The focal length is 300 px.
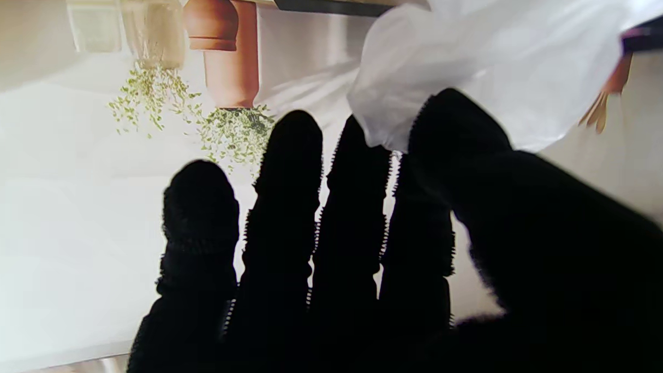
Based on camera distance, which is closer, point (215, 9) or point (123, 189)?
point (215, 9)

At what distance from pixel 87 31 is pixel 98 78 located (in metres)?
0.067

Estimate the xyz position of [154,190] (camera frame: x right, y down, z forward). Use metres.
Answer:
(-0.313, 0.008, 0.523)

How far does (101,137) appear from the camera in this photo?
48.4cm

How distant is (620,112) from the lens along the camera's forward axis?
63.9 cm

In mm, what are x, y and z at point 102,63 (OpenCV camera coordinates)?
(-355, -191, 454)

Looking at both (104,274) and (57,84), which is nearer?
(57,84)

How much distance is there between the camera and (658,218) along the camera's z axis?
28.74 inches

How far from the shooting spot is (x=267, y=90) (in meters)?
0.504

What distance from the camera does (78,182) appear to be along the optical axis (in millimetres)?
499

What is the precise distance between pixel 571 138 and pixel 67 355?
3.681ft

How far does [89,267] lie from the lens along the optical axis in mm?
540

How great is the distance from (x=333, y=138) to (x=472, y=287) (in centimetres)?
47.7

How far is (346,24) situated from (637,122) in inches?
26.60

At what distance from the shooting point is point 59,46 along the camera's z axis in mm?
441

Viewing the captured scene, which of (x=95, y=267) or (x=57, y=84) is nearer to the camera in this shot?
(x=57, y=84)

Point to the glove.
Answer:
(496,64)

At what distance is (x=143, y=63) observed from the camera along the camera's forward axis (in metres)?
0.461
